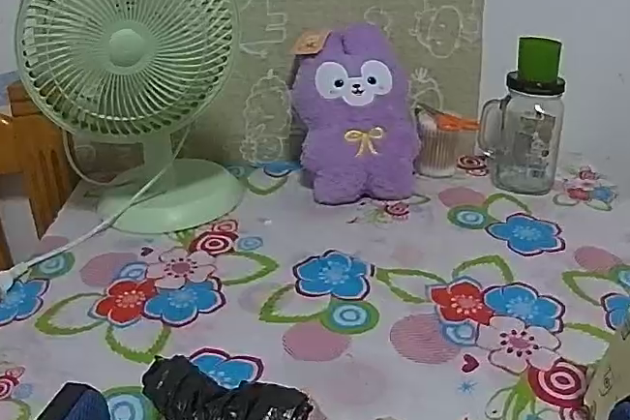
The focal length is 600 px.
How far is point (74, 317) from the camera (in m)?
0.48
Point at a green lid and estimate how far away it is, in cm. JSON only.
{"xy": [539, 55], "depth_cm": 65.3}
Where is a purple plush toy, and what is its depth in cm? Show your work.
Location: (350, 90)
Opposite edges: (304, 121), (408, 107)
Span in pixels = √((408 − 304)² + (121 − 107)²) = 105 px
Physical span ≈ 12.4 cm
Distance from the camera = focal length × physical span ÷ span in pixels = 600 × 12.4 ÷ 105 = 70.9 cm
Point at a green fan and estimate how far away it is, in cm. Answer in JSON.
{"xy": [125, 24], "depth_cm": 48.2}
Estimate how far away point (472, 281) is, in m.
0.54
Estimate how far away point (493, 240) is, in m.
0.61
